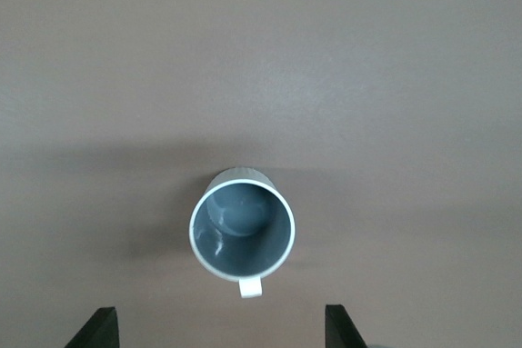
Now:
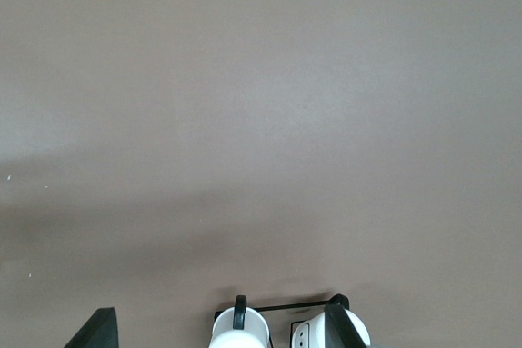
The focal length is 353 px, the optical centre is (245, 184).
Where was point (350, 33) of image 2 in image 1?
[428, 21]
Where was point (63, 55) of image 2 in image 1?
out of view
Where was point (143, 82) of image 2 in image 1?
[59, 63]
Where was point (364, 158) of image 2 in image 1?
[418, 231]
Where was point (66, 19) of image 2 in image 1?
out of view
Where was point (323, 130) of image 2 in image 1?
[359, 179]
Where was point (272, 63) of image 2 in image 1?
[289, 57]
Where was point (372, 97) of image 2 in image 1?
[446, 135]
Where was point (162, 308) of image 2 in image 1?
out of view
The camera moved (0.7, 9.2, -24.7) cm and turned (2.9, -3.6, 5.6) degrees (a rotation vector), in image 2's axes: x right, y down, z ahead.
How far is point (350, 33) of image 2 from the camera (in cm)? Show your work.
Same point in image 1: (428, 21)
Lens distortion: small
Without the rotation = (428, 21) rotated by (-2.9, 3.6, -5.6) degrees = (436, 19)
Shift in x = 436 − 350 = 86 px
Pixels from centre = 436 − 245 = 191 px
Depth = (focal length × move right − pixels from centre × move ahead) ÷ shift = (353 × 0.7 − 191 × (-24.7)) ÷ 86 = (247.1 − (-4717.7)) ÷ 86 = 4964.8 ÷ 86 = 57.7 cm
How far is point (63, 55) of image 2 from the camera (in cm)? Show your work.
Same point in image 1: out of view, so can't triangulate
Estimated depth ≈ 59.9 cm
